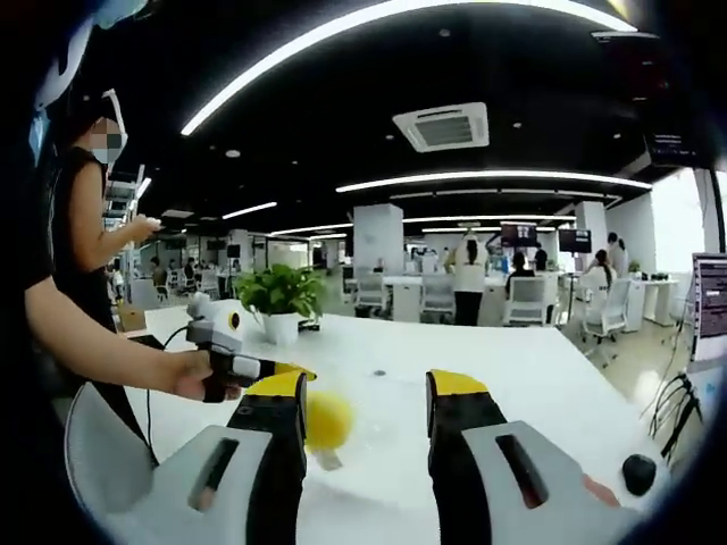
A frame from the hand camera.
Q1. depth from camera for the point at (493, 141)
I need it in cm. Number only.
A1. 257

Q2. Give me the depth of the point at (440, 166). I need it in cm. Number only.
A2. 363

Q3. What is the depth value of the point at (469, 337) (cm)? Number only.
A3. 91

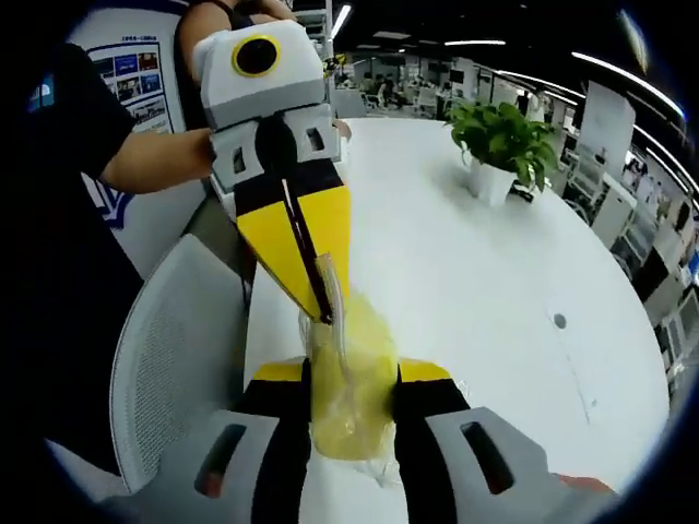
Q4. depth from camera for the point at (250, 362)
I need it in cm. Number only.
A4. 30

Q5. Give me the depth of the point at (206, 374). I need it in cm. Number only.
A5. 25

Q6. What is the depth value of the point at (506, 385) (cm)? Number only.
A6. 26

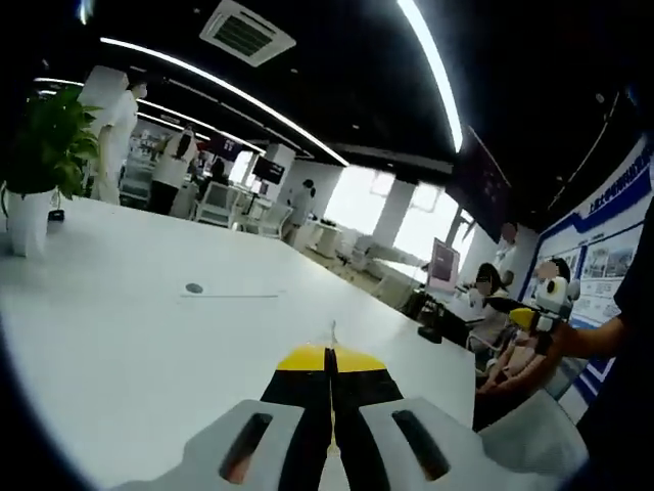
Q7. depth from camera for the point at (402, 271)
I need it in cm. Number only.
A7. 223

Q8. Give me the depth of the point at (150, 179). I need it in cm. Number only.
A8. 178

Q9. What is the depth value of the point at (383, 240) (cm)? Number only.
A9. 512

